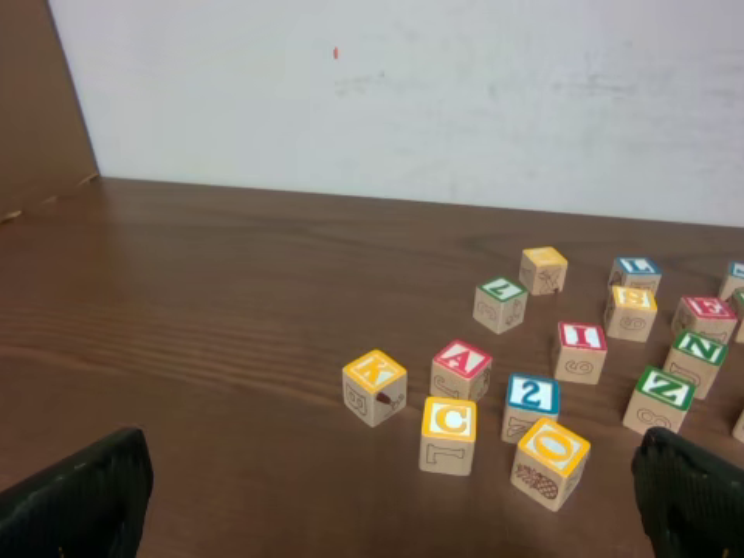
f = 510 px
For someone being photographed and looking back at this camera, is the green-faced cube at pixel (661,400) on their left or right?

left

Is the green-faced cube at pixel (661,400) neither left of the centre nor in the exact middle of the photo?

yes

